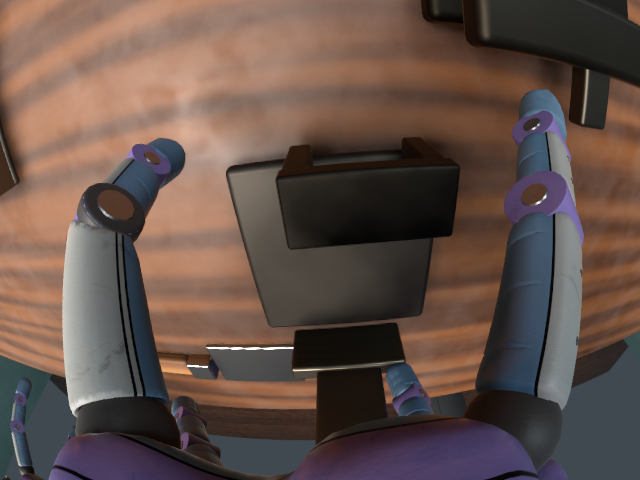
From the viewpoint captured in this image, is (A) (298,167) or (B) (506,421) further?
(A) (298,167)

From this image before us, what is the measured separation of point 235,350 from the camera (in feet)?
0.95

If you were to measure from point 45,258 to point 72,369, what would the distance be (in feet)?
1.07

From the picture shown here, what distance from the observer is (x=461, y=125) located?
0.17 meters

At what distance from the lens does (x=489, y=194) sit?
20.0 centimetres

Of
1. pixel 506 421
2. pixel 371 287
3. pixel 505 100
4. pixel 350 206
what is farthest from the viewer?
pixel 371 287

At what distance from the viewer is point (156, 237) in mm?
222

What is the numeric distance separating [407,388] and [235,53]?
0.24m

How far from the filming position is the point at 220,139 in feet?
0.59

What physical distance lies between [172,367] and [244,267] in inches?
7.24

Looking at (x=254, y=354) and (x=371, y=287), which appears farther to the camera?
(x=254, y=354)

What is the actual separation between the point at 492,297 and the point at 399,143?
0.18 meters

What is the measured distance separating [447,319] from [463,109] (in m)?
0.20

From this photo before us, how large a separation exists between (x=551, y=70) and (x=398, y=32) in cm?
11.8

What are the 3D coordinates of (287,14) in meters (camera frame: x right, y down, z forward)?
(-0.019, -0.130, 0.139)

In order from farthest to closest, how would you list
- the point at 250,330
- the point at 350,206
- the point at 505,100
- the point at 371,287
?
1. the point at 250,330
2. the point at 371,287
3. the point at 505,100
4. the point at 350,206

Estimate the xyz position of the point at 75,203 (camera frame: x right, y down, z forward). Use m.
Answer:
(-0.217, -0.032, 0.204)

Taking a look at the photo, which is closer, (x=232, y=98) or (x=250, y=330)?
(x=232, y=98)

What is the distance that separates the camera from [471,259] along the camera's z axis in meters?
0.23

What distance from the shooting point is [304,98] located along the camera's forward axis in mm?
168

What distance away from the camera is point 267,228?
0.668 ft

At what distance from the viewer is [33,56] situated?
12.9 centimetres

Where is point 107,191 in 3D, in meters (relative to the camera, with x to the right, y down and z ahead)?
(-0.063, -0.014, 0.073)
